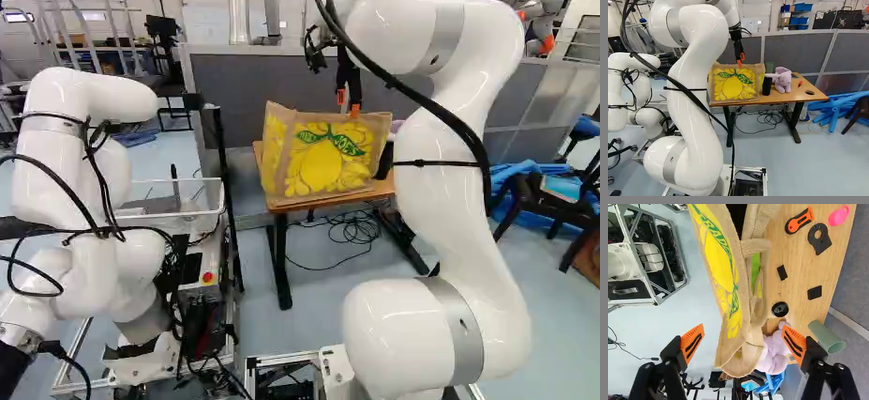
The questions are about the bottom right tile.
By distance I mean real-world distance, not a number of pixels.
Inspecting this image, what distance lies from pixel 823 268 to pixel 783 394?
2.557 meters

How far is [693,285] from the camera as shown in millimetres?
1126

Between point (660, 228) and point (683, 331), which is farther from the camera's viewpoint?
point (683, 331)

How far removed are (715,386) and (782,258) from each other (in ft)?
7.695

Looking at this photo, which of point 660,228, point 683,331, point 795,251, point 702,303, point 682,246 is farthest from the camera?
point 683,331

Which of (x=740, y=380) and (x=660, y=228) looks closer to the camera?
(x=660, y=228)

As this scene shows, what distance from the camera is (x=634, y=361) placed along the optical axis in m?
1.756

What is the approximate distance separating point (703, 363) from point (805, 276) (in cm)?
218.6

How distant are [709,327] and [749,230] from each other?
1.473 meters

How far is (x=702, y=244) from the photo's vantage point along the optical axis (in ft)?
1.100

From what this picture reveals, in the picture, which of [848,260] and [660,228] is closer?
[848,260]

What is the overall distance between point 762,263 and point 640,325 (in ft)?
6.141

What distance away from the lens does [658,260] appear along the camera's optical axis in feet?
2.261

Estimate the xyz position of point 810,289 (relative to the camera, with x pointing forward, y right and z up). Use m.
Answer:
(0.477, 0.336, 0.079)

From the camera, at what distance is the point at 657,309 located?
1.254 m

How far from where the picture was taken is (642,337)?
4.856ft

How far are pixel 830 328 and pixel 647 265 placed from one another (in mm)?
1252

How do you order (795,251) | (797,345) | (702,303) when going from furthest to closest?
1. (702,303)
2. (795,251)
3. (797,345)

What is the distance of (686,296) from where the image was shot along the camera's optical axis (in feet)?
3.879

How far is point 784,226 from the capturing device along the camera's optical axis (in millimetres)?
353

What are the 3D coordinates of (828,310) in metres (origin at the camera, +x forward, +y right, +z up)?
(0.551, 0.489, -0.028)

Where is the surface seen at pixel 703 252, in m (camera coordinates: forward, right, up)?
(0.355, -0.140, 0.193)

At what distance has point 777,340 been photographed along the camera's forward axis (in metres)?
0.520
